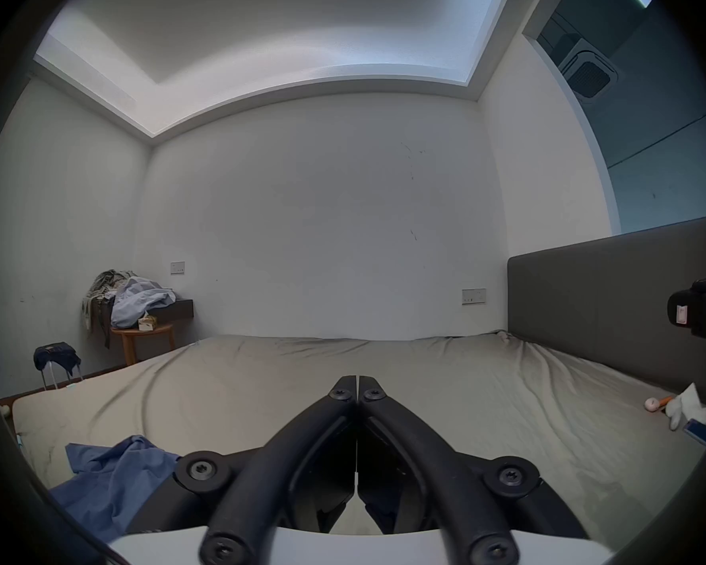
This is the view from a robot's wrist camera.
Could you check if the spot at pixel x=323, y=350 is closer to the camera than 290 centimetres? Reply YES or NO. YES.
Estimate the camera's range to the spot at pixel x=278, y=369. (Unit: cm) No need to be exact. About 88 centimetres.
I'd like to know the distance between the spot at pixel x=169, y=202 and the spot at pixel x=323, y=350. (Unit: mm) Approximately 1850 millimetres.
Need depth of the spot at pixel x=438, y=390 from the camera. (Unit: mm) It's roughly 656 millimetres from the lens.
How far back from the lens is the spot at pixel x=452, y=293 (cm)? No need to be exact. I'd say 133 centimetres.
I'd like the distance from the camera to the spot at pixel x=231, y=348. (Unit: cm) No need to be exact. Approximately 111 centimetres.
